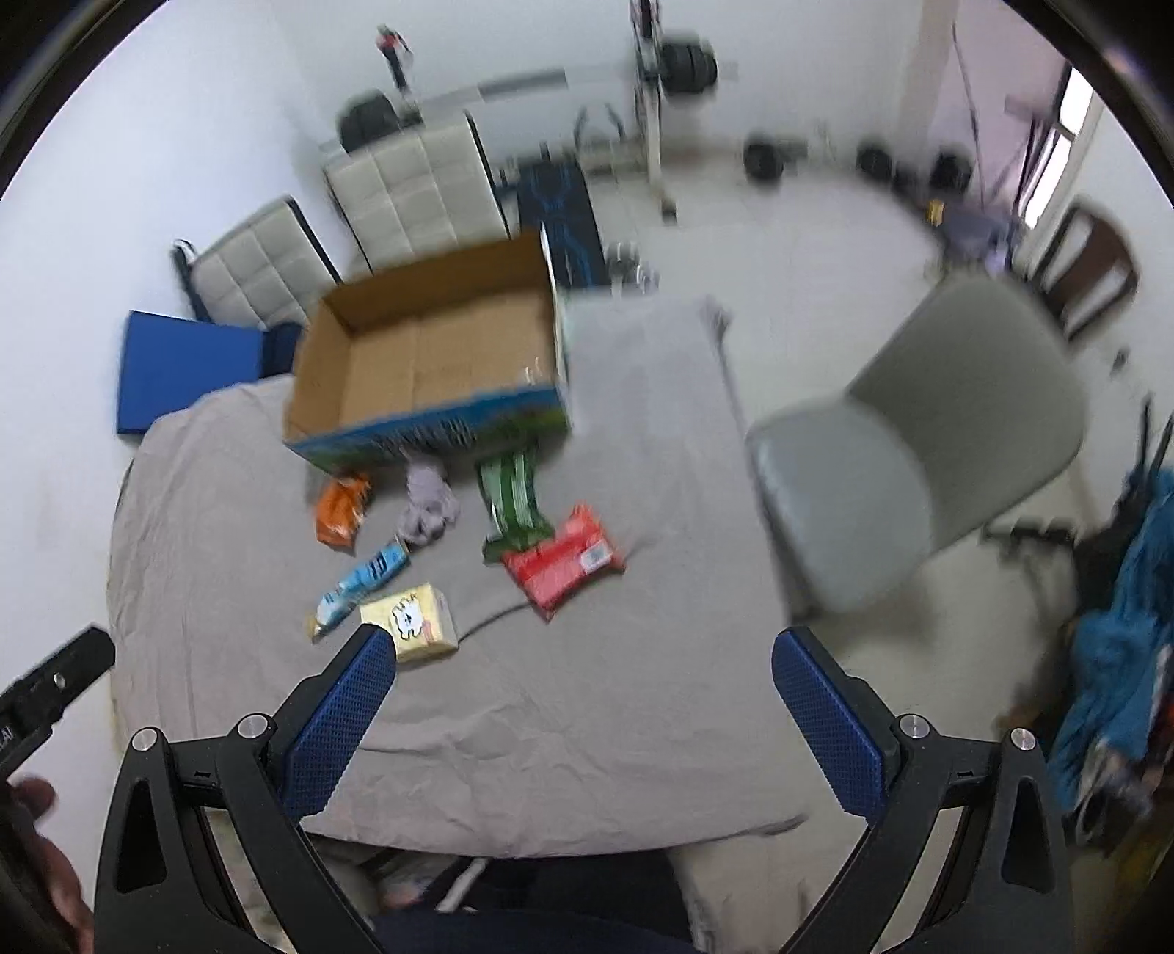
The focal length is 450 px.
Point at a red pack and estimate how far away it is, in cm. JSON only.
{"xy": [580, 551], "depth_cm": 48.5}
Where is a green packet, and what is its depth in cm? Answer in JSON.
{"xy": [507, 478], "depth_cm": 53.0}
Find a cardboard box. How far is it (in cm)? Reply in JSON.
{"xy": [442, 352], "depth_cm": 63.1}
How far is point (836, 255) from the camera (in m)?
1.626
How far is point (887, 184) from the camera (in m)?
1.761
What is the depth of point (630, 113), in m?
1.630
